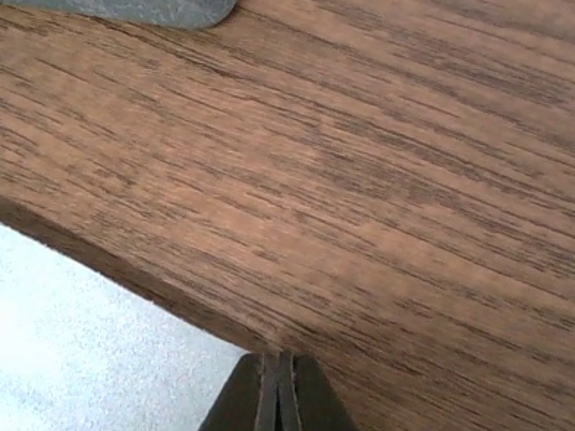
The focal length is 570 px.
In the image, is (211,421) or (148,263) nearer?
(211,421)

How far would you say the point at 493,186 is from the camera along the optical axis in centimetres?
10.6

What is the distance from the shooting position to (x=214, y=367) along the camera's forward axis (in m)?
0.103

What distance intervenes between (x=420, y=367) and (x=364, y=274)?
0.018 meters

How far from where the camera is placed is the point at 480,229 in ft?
0.342

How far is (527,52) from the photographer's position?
0.365ft

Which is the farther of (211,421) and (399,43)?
(399,43)

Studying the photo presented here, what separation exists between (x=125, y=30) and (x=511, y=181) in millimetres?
85

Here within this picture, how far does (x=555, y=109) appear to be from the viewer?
4.26 inches

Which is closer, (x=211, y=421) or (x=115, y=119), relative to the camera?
(x=211, y=421)

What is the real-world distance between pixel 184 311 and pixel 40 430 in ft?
0.109

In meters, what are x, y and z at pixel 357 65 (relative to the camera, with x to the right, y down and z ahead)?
(0.014, -0.030, 0.114)

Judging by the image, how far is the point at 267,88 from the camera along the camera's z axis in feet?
0.378

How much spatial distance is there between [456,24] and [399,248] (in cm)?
4.8

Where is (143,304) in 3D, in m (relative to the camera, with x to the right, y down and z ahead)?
(-0.027, 0.016, 0.107)

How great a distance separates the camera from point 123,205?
0.112 m

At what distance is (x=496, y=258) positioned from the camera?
103mm

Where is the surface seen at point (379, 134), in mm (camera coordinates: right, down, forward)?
(18, -16, 110)

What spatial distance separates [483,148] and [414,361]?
4.1 cm

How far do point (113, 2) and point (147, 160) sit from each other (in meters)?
0.033

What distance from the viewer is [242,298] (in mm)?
106
